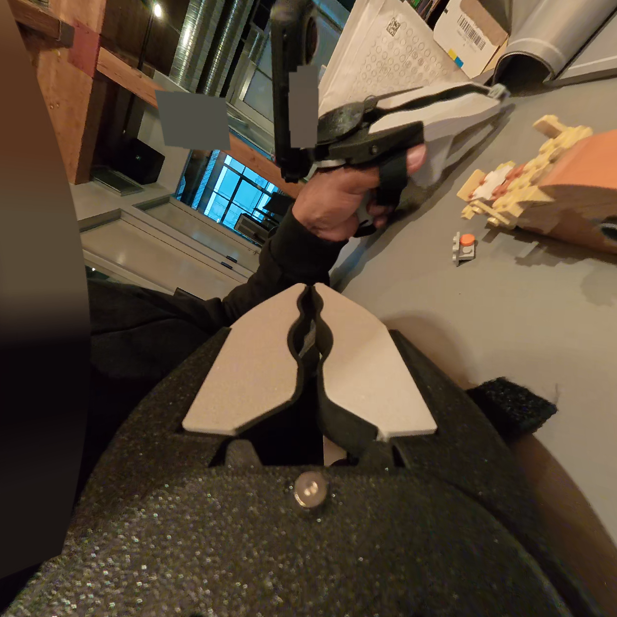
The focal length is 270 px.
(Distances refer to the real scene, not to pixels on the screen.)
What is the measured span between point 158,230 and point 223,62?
3.328 meters

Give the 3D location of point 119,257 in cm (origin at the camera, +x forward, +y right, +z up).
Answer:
(259.1, -184.5, 50.4)

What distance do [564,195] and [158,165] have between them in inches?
197.81

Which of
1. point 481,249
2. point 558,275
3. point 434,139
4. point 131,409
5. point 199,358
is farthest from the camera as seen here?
point 131,409

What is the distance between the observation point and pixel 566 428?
9.0 centimetres

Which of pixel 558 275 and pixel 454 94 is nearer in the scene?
pixel 558 275

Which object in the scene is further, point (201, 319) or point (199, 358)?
point (201, 319)

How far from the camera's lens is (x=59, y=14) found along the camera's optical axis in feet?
7.351

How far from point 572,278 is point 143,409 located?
16.0 centimetres

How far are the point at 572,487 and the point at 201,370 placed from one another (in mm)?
118

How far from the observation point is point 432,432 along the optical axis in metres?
0.064

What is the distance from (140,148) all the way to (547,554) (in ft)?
16.539

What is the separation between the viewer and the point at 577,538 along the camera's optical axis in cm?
7.7

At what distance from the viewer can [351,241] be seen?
40.6cm

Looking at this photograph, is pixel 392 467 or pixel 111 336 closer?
pixel 392 467

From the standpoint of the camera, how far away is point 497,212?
108mm

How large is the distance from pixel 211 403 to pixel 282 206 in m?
2.502

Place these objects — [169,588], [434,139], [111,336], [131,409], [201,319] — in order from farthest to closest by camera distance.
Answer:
[201,319]
[111,336]
[131,409]
[434,139]
[169,588]

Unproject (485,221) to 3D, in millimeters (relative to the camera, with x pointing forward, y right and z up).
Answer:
(169, 113, 56)

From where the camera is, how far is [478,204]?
110 millimetres

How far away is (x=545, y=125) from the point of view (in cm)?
10.0

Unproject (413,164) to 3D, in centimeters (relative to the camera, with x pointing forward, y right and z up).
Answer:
(21.1, 8.4, 11.5)

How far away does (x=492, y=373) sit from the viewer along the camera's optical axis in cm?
12.0
